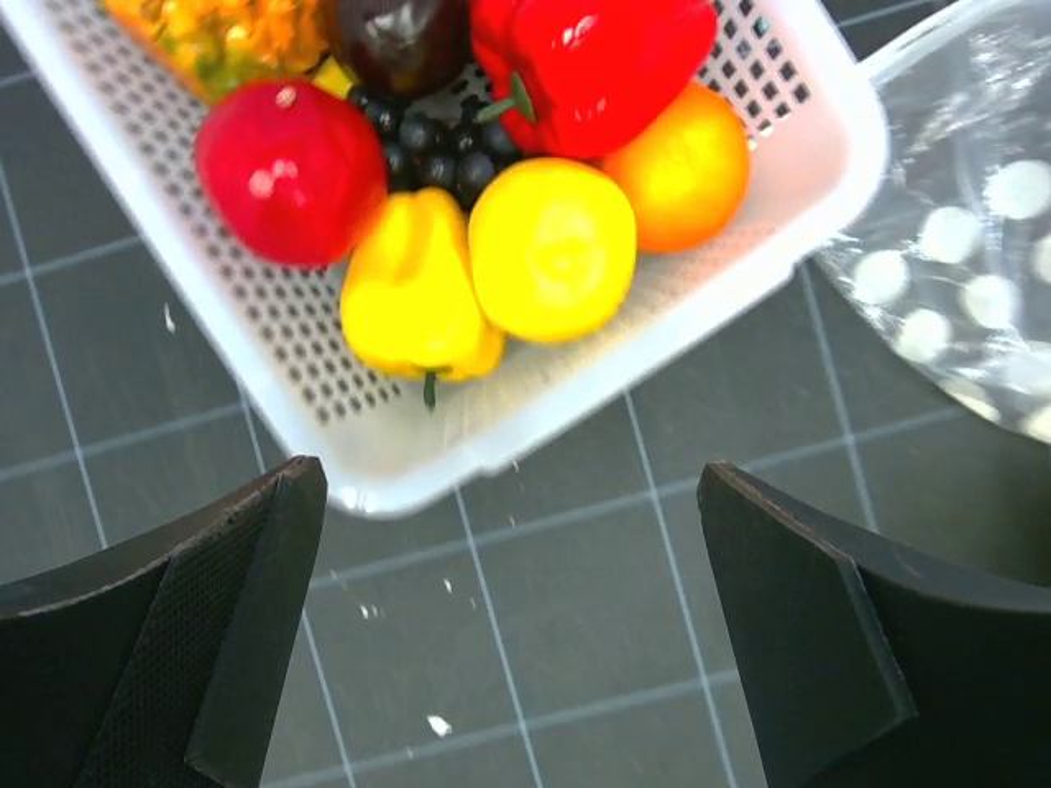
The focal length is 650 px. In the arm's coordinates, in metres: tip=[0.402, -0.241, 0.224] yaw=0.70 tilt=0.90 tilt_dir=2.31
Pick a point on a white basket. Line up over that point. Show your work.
White basket: pixel (493, 430)
Spot straight below the gripper: (530, 451)
Error right in the picture ≈ -0.014 m
Error up in the picture ≈ 0.008 m
Picture right, in the arm's axes = (cos(yaw), sin(yaw)) = (cos(0.70), sin(0.70)) = (0.765, 0.644)
Picture up, in the arm's axes = (-sin(yaw), cos(yaw)) = (-0.644, 0.765)
Move = error right × picture right + error up × picture up = -0.014 × (0.765, 0.644) + 0.008 × (-0.644, 0.765) = (-0.016, -0.003) m
Target = tip + move = (0.402, -0.241) + (-0.016, -0.003) = (0.386, -0.244) m
Distance to move = √((-0.016)² + (-0.003)²) = 0.016 m
Lined up to begin with (within 0.02 m)? 0.016 < 0.02, so yes
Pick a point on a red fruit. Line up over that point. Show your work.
Red fruit: pixel (288, 168)
Spot straight below the gripper: (530, 451)
Error right in the picture ≈ -0.090 m
Error up in the picture ≈ 0.107 m
Picture right, in the arm's axes = (cos(yaw), sin(yaw)) = (cos(0.70), sin(0.70)) = (0.765, 0.644)
Picture up, in the arm's axes = (-sin(yaw), cos(yaw)) = (-0.644, 0.765)
Move = error right × picture right + error up × picture up = -0.090 × (0.765, 0.644) + 0.107 × (-0.644, 0.765) = (-0.138, 0.024) m
Target = tip + move = (0.402, -0.241) + (-0.138, 0.024) = (0.264, -0.217) m
Distance to move = √((-0.138)² + 0.024²) = 0.140 m
Lined up to begin with (within 0.02 m)? 0.140 ≥ 0.02, so no
